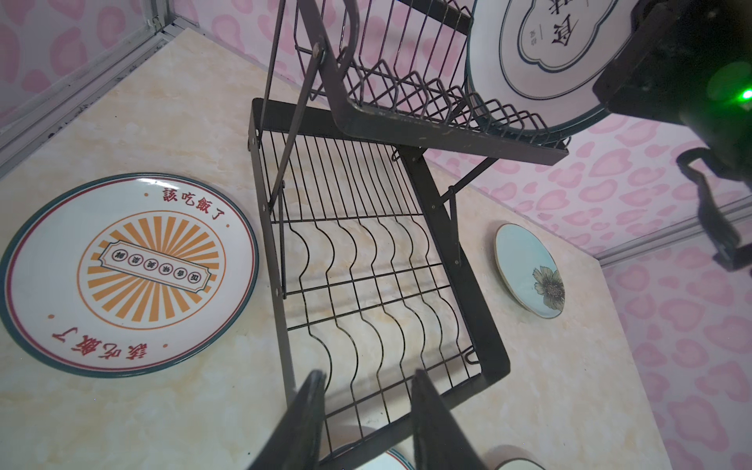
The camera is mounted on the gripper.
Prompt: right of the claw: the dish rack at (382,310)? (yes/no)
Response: Yes

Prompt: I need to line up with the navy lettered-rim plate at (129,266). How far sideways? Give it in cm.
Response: 24.3 cm to the left

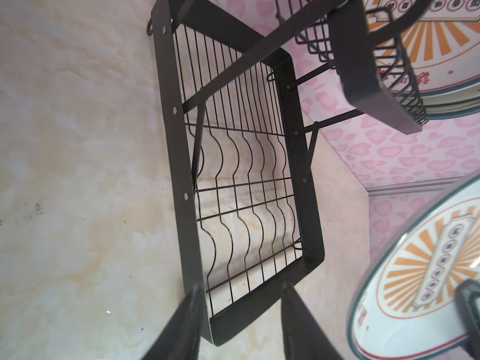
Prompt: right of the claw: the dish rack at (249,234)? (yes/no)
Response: Yes

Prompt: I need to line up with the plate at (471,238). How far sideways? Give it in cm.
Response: 18.1 cm to the right

